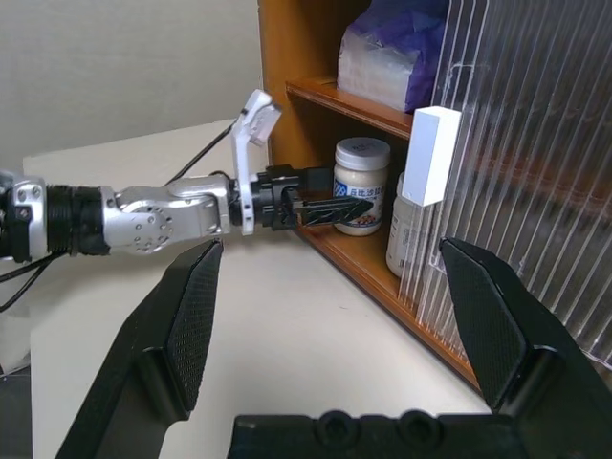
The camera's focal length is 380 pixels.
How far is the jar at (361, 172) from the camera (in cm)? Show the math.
Actual size ~ 9.1 cm
Endpoints: (357, 236), (364, 137)
Size in the image = sqrt((364 - 357)**2 + (236 - 137)**2) = 99 px
Depth = focal length * actual size / size in the image = 380 * 9.1 / 99 = 34.9 cm
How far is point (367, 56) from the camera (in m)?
0.273
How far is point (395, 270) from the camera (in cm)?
29.8
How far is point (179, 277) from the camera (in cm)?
8.3
